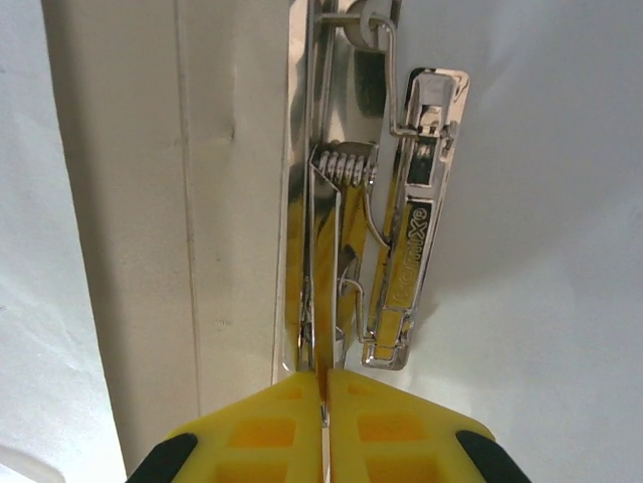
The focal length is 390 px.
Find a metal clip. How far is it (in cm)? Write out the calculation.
Pixel: (343, 90)
Endpoints: (288, 183), (444, 189)
Apparent size = sqrt((444 - 288)^2 + (189 - 183)^2) = 156 px
True size: about 3.0 cm
Depth = focal length * true size / apparent size = 390 * 3.0 / 156 = 7.5 cm
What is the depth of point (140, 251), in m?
0.087
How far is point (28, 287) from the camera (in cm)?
9.2
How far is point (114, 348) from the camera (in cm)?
9.9
